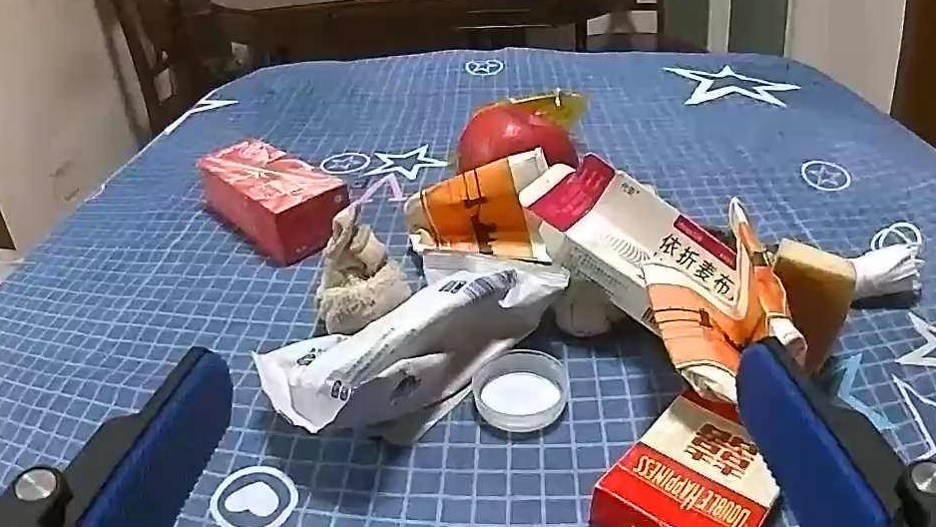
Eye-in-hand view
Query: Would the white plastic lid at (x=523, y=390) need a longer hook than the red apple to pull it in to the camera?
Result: no
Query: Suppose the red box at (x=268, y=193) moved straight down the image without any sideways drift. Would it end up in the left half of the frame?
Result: yes
